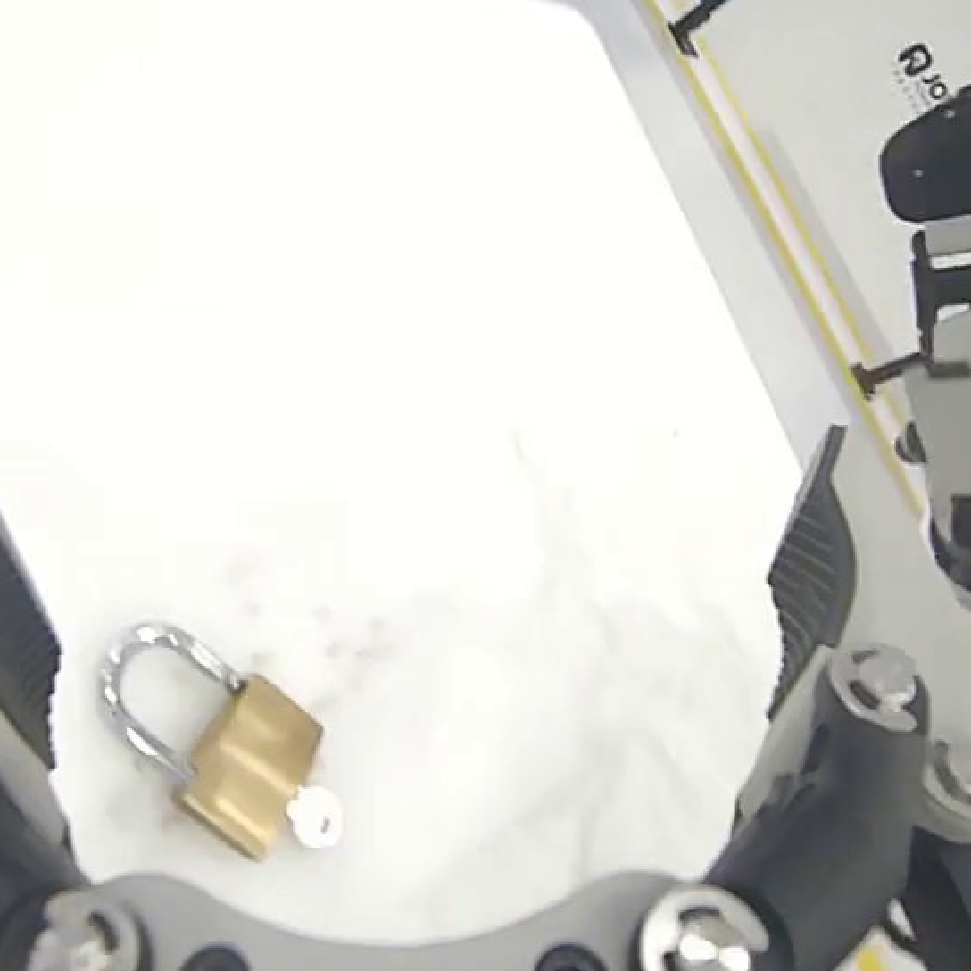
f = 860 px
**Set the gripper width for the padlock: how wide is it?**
0.043 m

